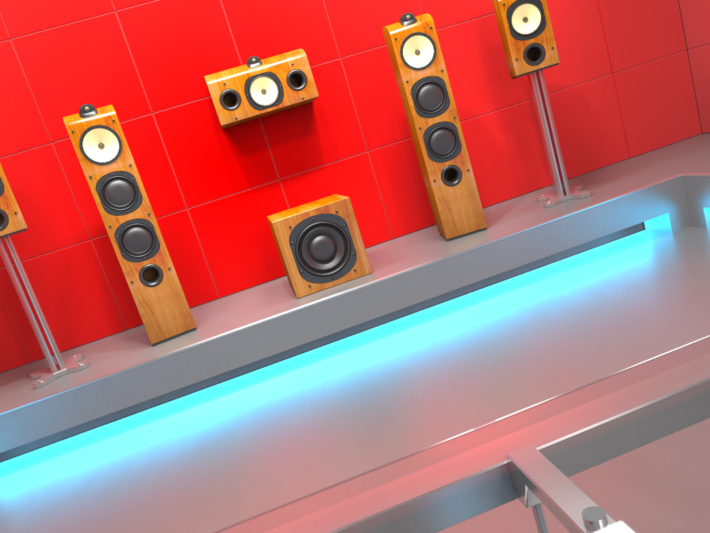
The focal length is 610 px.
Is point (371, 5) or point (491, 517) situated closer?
point (491, 517)

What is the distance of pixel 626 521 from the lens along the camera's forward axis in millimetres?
254

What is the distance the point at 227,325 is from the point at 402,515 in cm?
242

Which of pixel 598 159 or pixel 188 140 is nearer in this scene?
pixel 188 140

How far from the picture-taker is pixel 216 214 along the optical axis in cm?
321

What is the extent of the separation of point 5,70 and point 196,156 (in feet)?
3.11

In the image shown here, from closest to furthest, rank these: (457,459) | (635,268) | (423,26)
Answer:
1. (457,459)
2. (635,268)
3. (423,26)

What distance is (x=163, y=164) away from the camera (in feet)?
10.2

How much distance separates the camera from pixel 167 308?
2692mm

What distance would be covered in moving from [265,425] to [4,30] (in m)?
2.25

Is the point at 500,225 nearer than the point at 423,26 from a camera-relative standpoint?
No

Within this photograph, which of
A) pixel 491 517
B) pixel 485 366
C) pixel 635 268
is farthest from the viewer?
pixel 635 268

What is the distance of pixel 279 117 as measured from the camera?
10.5 feet

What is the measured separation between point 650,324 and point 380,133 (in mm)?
1784

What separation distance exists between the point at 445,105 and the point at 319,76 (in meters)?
0.76

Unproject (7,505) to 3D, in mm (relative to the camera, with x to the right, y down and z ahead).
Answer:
(-1219, 839, 2161)

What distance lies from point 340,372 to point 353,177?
4.15 ft

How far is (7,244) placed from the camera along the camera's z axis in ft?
8.41

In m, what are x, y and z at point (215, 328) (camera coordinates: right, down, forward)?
(-0.61, 0.27, 2.67)

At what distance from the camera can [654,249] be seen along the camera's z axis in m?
2.72

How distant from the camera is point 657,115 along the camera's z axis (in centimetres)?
362

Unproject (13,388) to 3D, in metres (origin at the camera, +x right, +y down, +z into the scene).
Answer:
(-1.51, 0.54, 2.72)

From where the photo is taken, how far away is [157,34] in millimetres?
3018
